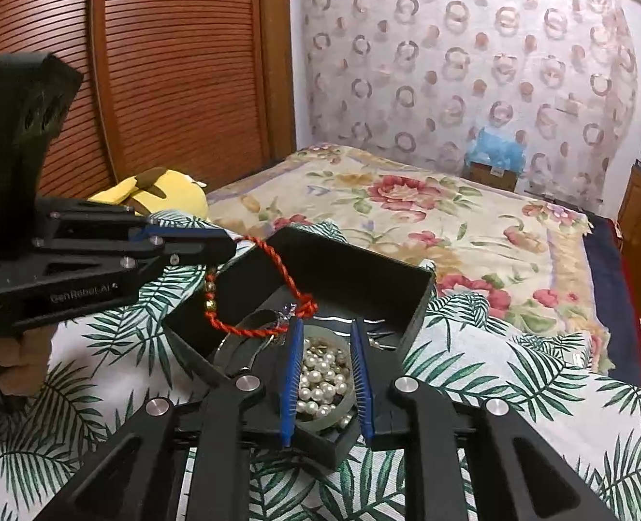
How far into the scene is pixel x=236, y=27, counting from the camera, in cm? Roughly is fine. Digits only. 89
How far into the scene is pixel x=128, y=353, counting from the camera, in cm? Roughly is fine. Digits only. 21
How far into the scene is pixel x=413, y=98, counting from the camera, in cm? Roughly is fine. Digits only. 167
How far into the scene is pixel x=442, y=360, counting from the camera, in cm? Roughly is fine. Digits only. 19
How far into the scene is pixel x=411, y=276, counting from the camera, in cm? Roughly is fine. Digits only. 19
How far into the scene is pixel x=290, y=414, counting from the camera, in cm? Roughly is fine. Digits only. 7
